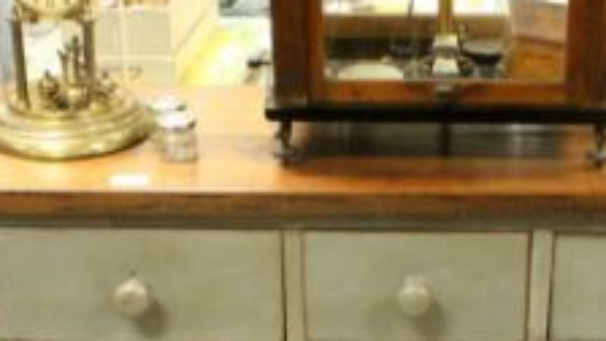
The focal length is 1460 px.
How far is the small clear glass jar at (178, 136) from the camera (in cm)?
160.4
